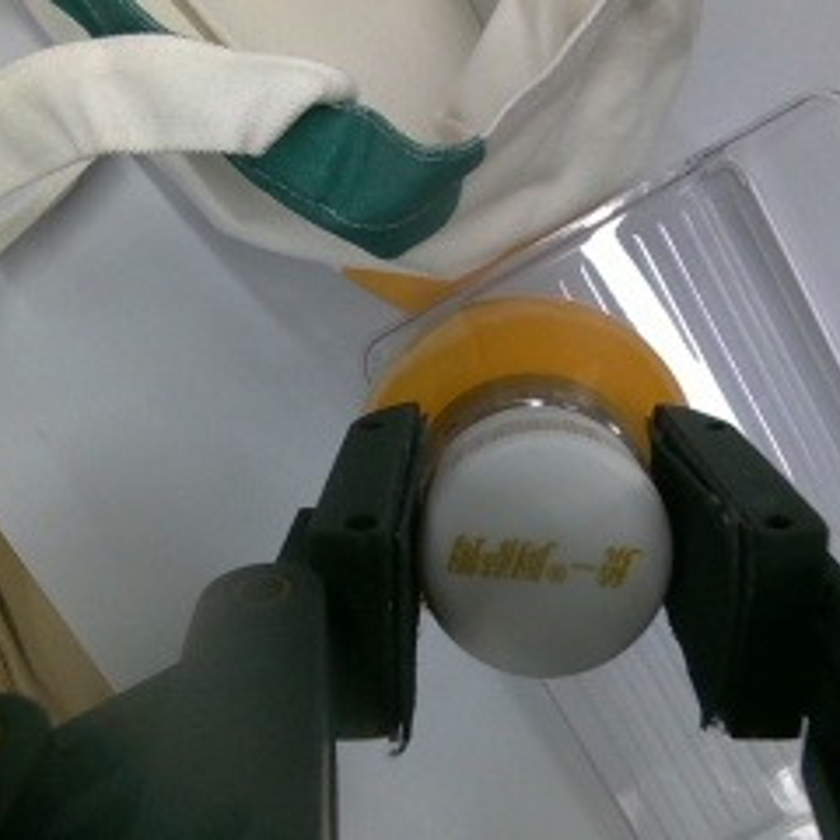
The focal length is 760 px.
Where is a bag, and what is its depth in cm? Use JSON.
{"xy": [386, 131], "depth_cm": 16.3}
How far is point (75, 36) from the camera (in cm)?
27.3
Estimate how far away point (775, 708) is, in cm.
7.9
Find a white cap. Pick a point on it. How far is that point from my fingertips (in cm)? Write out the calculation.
Where the fingertips would meet: at (531, 463), depth ~ 11.2 cm
White cap: at (547, 558), depth ~ 8.6 cm
Ahead = object depth - fingertip depth = 8.6 - 11.2 = -2.6 cm
Right of the fingertips ~ 0.0 cm
Down from the fingertips ~ 0.9 cm
Straight-line distance = sqrt(ahead**2 + right**2 + down**2) = sqrt((-2.6)**2 + 0.0**2 + 0.9**2) = 2.8 cm
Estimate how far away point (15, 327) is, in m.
0.290
